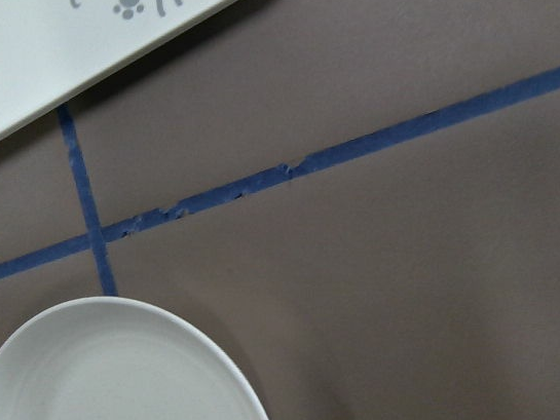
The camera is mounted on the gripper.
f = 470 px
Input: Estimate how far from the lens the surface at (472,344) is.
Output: Around 0.236 m.
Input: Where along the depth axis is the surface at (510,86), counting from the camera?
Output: Roughly 0.233 m from the viewpoint.
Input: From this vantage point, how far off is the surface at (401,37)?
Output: It's 0.247 m away.
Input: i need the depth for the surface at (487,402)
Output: The surface at (487,402) sits about 0.233 m away.
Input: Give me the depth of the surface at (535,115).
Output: 0.230 m or so.
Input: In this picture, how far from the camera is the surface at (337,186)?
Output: Somewhere near 0.253 m.
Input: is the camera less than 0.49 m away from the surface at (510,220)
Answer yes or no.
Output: yes
